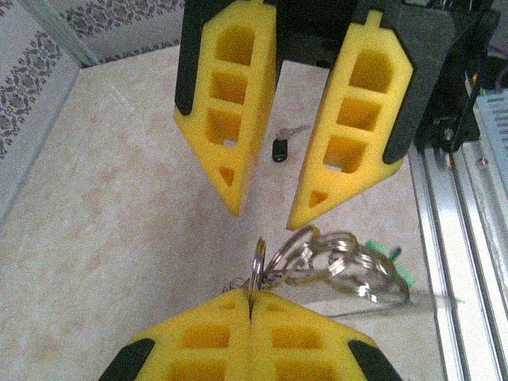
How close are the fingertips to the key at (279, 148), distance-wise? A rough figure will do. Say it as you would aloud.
thirty-eight centimetres
